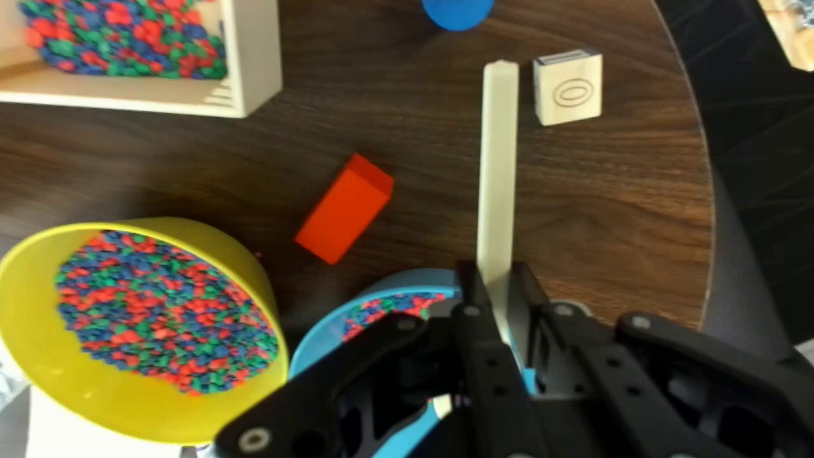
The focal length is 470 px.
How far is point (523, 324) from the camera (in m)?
0.144
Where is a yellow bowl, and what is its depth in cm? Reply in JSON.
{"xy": [131, 402], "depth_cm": 33.2}
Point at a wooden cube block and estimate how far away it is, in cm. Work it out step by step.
Location: (566, 70)
Opposite edges: (566, 52), (571, 120)
Apparent span = √((571 − 566)² + (120 − 52)²) = 68 px
Physical span ≈ 3.4 cm
Distance = focal length × physical span / apparent span = 470 × 3.4 / 68 = 23.5 cm
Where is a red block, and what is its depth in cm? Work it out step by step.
Location: (357, 196)
Opposite edges: (315, 254), (377, 168)
Apparent span = √((377 − 315)² + (254 − 168)²) = 106 px
Physical span ≈ 6.5 cm
Distance = focal length × physical span / apparent span = 470 × 6.5 / 106 = 28.8 cm
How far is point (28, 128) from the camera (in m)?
0.287
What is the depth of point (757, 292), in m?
1.134
